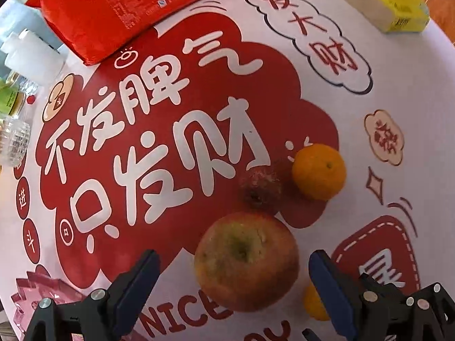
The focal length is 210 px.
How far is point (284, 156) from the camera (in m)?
0.163
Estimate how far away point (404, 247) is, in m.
0.146
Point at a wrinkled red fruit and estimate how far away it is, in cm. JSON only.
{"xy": [260, 184], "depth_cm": 13.4}
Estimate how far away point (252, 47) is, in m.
0.172
